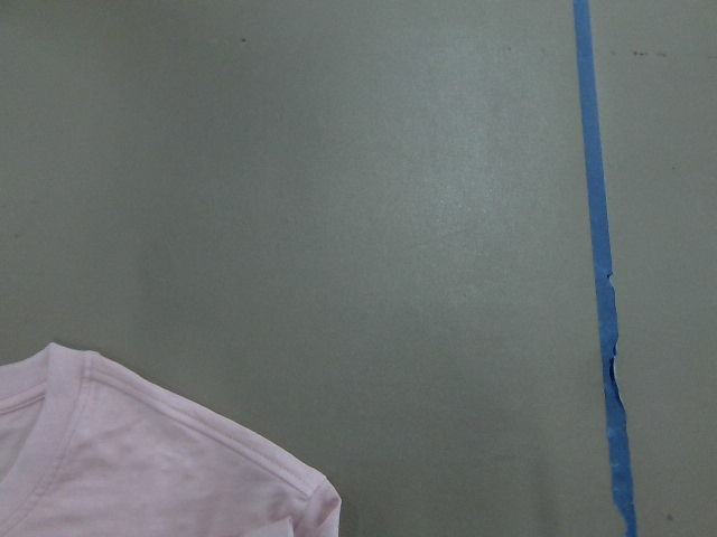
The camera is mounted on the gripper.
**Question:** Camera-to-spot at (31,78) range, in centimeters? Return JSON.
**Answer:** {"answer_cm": 32.2}

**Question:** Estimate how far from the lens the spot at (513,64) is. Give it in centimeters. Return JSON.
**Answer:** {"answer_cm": 32.3}

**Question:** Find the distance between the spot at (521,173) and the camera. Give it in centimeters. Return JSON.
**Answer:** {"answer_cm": 30.1}

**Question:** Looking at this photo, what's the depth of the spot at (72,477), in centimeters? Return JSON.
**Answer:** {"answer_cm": 25.2}

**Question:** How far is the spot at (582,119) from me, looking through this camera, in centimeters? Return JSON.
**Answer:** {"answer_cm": 31.2}

